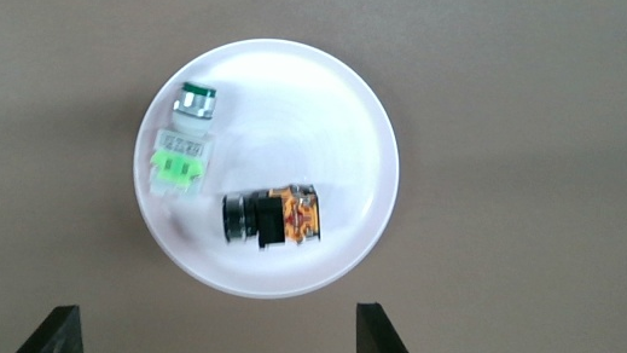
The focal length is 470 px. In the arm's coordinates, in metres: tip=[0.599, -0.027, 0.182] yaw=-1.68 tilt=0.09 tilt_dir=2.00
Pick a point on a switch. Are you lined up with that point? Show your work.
Switch: at (273, 218)
Going straight down, the gripper lands at: (250, 182)
Gap right in the image: about 0.018 m
Gap up in the image: about -0.018 m
Image right, in the arm's axes = (cos(yaw), sin(yaw)) = (cos(-1.68), sin(-1.68)) = (-0.109, -0.994)
Image up, in the arm's axes = (-sin(yaw), cos(yaw)) = (0.994, -0.109)
Move = gap right * image right + gap up * image up = 0.018 * (-0.109, -0.994) + (-0.018) * (0.994, -0.109) = (-0.020, -0.016) m
New position = tip + move = (0.599, -0.027) + (-0.020, -0.016) = (0.579, -0.043) m
Distance to move = sqrt((-0.020)^2 + (-0.016)^2) = 0.026 m
Lined up (within 0.02 m)? 0.026 >= 0.02, so no
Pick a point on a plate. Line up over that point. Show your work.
Plate: at (343, 116)
Going straight down, the gripper lands at: (250, 182)
Gap right in the image: about 0.067 m
Gap up in the image: about 0.049 m
Image right, in the arm's axes = (cos(yaw), sin(yaw)) = (cos(-1.68), sin(-1.68)) = (-0.109, -0.994)
Image up, in the arm's axes = (-sin(yaw), cos(yaw)) = (0.994, -0.109)
Move = gap right * image right + gap up * image up = 0.067 * (-0.109, -0.994) + 0.049 * (0.994, -0.109) = (0.041, -0.072) m
New position = tip + move = (0.599, -0.027) + (0.041, -0.072) = (0.640, -0.099) m
Distance to move = sqrt(0.041^2 + (-0.072)^2) = 0.083 m
Lined up before the move (within 0.02 m)? 0.083 >= 0.02, so no
